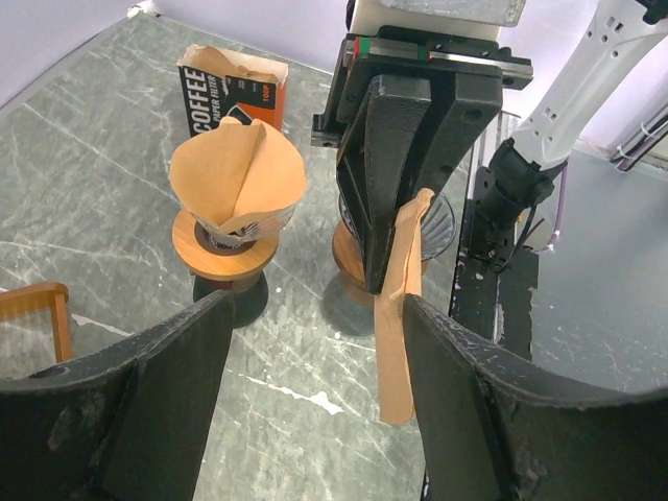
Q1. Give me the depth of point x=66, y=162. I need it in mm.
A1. approx. 577 mm

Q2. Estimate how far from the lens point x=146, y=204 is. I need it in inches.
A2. approx. 22.1 in

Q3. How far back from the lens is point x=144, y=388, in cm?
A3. approx. 8.7 cm

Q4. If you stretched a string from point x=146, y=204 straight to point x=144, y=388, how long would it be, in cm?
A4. approx. 53.2 cm

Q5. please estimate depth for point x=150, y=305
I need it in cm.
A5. approx. 48.6 cm

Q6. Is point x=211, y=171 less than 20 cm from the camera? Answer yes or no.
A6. no

